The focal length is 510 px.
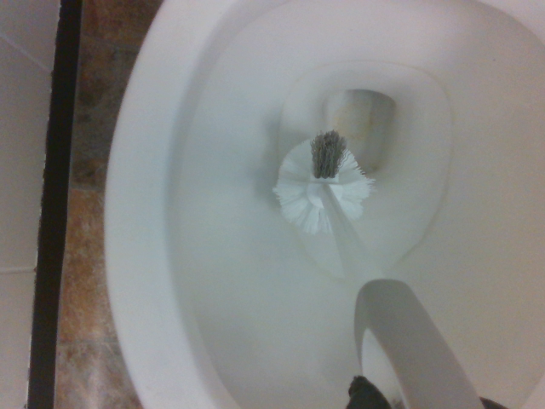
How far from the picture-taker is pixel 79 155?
716 millimetres

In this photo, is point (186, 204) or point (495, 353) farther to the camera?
point (495, 353)

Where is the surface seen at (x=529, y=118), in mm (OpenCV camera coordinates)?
(190, -60, 390)

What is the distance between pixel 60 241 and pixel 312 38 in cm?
44.5

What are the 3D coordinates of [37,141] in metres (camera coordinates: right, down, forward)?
(-0.281, -0.069, 0.618)

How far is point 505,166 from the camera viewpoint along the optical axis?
0.419m

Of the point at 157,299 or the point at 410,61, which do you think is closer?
the point at 157,299

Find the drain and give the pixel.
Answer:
[364, 123]

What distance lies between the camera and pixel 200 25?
336 millimetres

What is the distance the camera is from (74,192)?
712mm

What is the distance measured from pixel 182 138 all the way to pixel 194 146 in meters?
0.027

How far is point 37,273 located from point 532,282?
0.538m

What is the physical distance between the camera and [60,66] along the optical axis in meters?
0.668

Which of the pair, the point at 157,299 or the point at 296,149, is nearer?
the point at 157,299

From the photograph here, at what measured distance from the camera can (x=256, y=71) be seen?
1.417 feet

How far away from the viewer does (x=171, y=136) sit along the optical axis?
0.332 meters

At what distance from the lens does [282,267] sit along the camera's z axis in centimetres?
45.8

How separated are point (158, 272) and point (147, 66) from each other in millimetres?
131
